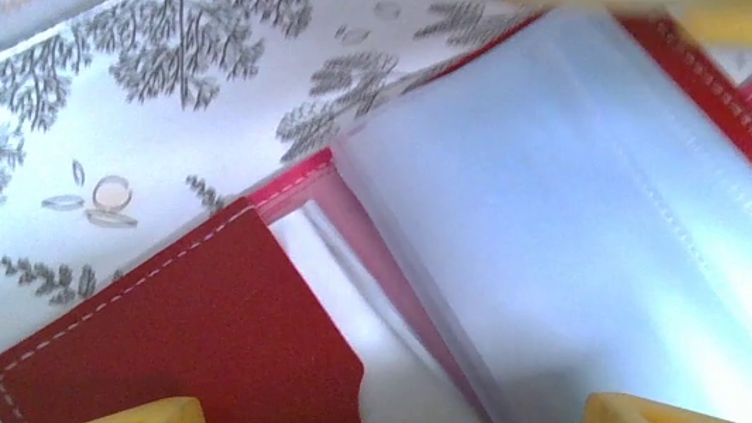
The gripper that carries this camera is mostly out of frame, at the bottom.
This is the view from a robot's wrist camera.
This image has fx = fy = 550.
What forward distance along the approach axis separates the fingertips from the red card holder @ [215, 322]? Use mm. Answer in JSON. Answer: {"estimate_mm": 16}
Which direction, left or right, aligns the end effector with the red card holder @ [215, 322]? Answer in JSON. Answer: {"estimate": "left"}
